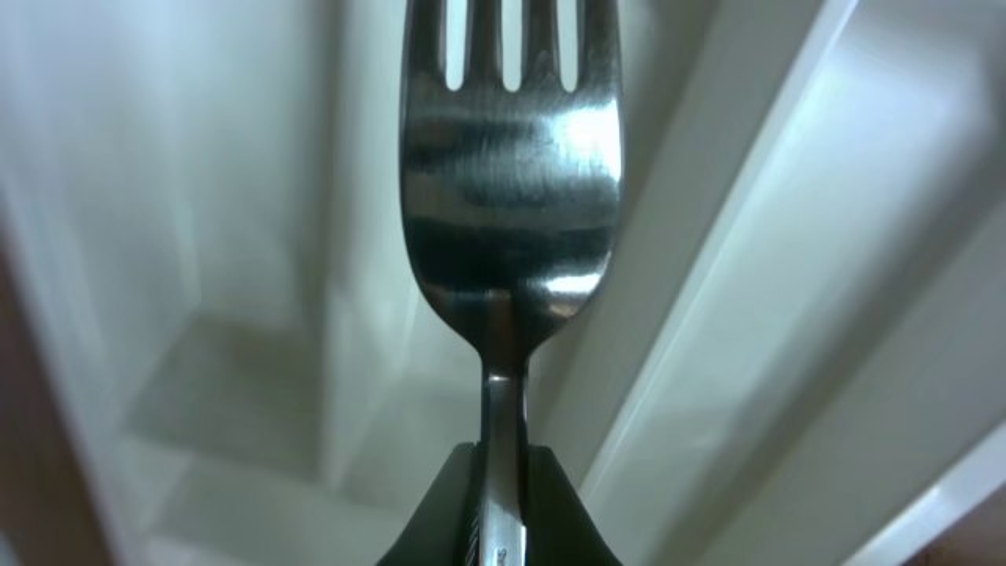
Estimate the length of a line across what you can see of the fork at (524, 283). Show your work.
Actual size ≈ 2.9 cm
Edges: (418, 283), (599, 283)
Size in the image = 599 - 418 = 181 px
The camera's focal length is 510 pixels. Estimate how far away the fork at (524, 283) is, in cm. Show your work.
Depth = focal length · actual size / size in the image = 510 · 2.9 / 181 = 8.2 cm
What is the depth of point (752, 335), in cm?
20.2
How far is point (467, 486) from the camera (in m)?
0.074
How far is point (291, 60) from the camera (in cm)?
17.2
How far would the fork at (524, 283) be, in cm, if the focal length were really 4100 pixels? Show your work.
Depth = focal length · actual size / size in the image = 4100 · 2.9 / 181 = 65.7 cm
